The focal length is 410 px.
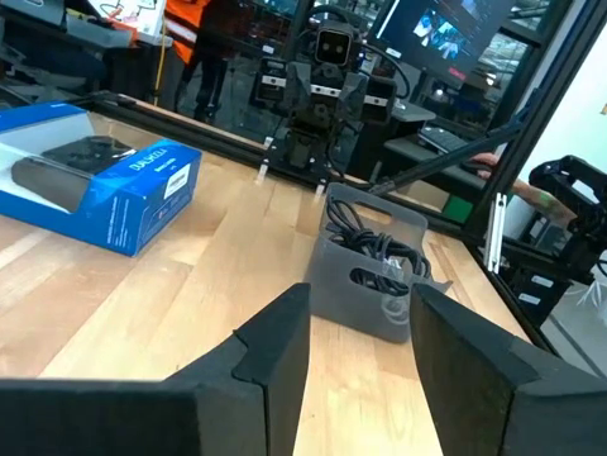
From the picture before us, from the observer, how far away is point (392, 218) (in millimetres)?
538

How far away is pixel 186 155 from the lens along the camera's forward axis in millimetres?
484

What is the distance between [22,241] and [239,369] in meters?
0.383

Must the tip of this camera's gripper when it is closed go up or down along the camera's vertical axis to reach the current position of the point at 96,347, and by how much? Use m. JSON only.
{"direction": "down", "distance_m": 0.064}

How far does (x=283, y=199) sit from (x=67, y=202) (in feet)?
1.101

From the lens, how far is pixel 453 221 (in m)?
0.809

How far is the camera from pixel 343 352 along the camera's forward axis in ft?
1.216

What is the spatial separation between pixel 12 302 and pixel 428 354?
32.1 cm

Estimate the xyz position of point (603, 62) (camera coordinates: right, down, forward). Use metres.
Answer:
(1.547, -0.851, 2.025)

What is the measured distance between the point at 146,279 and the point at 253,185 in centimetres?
32.4

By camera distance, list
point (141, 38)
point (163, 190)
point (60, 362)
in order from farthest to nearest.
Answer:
point (141, 38)
point (163, 190)
point (60, 362)

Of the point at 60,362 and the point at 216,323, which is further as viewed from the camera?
the point at 216,323

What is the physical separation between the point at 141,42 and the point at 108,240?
205.9 centimetres

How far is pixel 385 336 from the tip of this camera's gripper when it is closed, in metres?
0.316

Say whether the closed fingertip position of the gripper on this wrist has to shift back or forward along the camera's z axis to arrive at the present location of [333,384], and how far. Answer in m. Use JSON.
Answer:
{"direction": "forward", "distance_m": 0.222}

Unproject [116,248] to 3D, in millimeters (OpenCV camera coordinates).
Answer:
(-175, 20, 391)

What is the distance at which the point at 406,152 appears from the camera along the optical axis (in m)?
0.984

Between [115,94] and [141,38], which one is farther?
[141,38]

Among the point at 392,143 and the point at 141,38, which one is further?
the point at 141,38

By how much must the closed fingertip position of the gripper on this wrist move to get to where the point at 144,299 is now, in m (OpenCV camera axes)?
(-0.148, 0.040, 0.240)

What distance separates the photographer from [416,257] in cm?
43.7

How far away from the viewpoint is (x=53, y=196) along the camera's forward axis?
377 millimetres

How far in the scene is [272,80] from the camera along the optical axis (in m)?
0.577

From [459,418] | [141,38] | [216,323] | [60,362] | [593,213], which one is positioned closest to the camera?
[459,418]

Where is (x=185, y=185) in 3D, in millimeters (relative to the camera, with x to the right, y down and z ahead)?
(-136, -49, 481)

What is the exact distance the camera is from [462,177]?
3.371ft

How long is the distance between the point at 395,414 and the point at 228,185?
42.3cm
